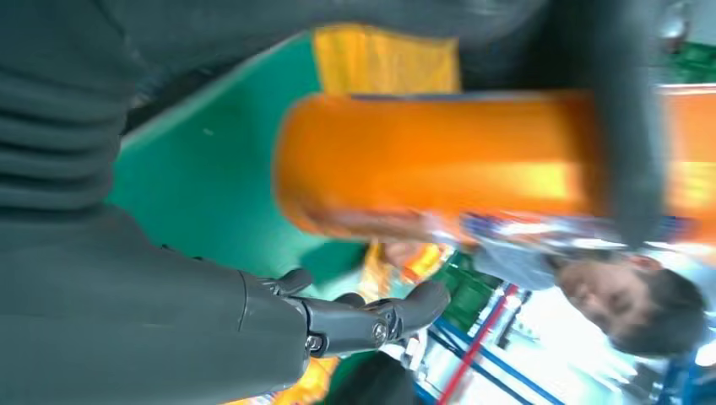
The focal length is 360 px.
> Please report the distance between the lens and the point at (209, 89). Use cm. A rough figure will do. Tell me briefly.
Somewhere near 31 centimetres.
